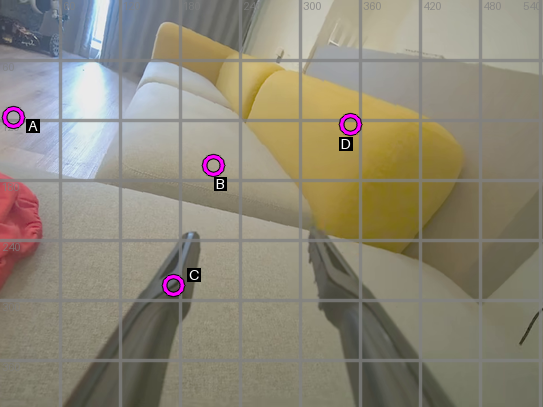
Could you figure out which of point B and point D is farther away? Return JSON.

{"estimate": "point D"}

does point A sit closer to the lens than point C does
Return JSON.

{"estimate": false}

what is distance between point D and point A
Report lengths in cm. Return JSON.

{"estimate_cm": 147.8}

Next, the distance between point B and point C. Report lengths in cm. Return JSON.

{"estimate_cm": 64.6}

